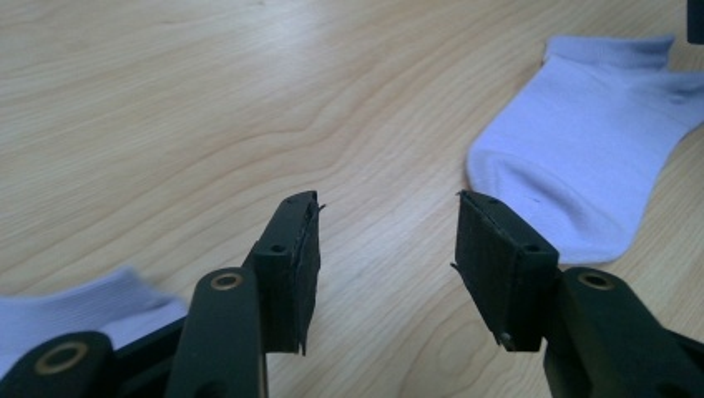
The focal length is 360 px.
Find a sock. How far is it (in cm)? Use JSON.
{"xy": [568, 153], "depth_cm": 17.9}
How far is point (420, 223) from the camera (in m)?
0.159
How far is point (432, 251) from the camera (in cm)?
15.3
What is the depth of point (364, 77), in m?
0.199
